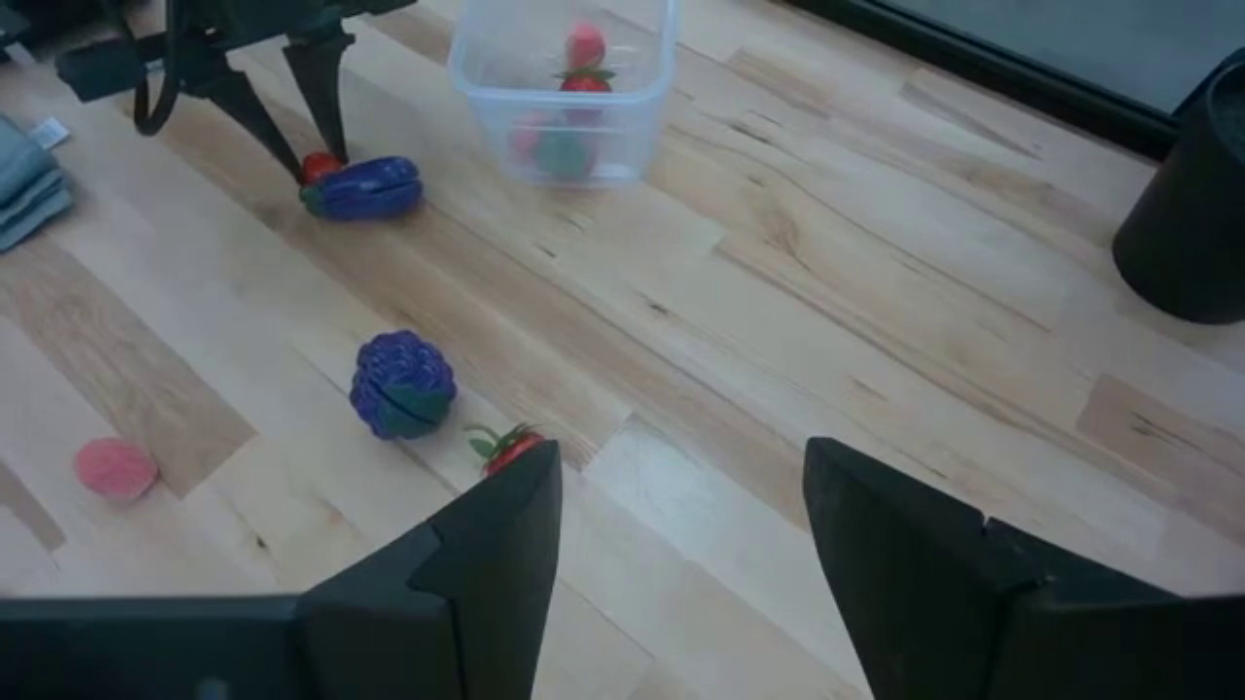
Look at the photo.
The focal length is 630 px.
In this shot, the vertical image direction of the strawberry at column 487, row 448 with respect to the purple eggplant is down.
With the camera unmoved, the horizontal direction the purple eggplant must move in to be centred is right.
